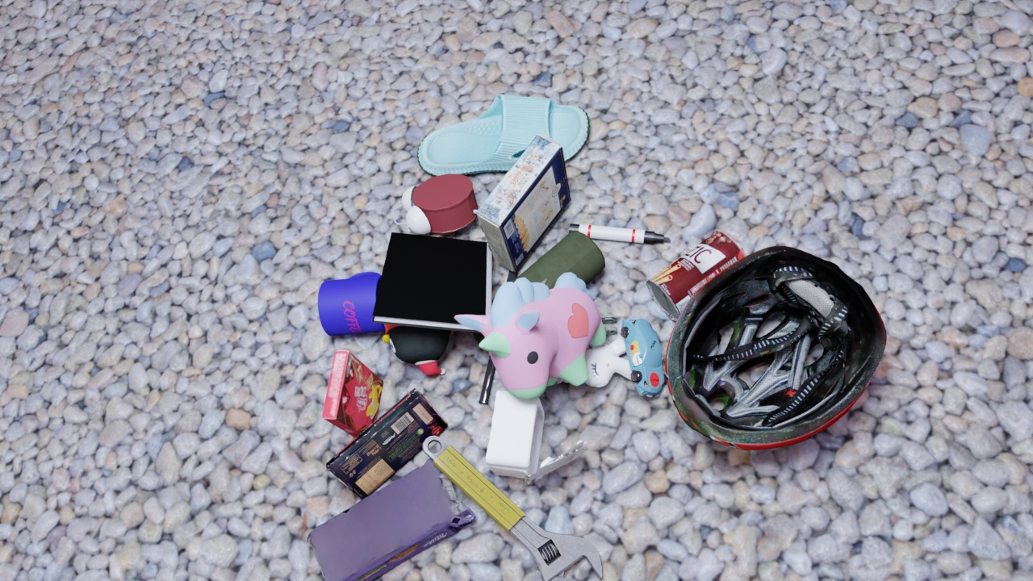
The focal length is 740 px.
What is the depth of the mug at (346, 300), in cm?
106.9
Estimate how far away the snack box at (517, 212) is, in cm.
102.4
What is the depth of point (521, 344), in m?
0.854
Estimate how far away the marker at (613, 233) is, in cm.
107.2
